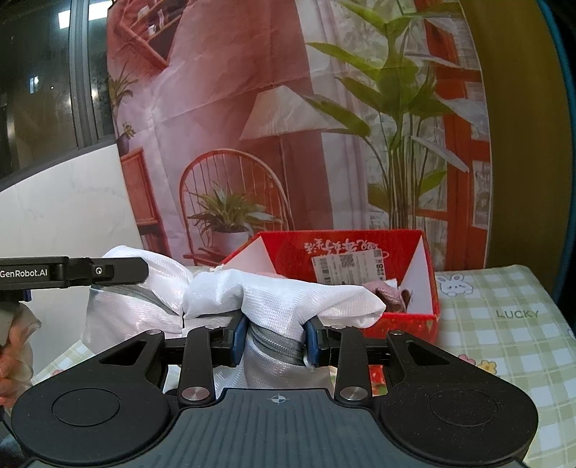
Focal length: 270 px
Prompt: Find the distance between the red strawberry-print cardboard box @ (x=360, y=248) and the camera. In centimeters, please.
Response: 46.0 cm

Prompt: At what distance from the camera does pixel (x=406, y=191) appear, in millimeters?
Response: 553 mm

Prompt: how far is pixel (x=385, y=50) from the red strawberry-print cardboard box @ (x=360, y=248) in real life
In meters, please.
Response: 0.447 m

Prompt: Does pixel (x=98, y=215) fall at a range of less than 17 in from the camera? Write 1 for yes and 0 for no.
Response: 0

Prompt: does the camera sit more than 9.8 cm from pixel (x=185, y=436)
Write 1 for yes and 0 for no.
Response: 0

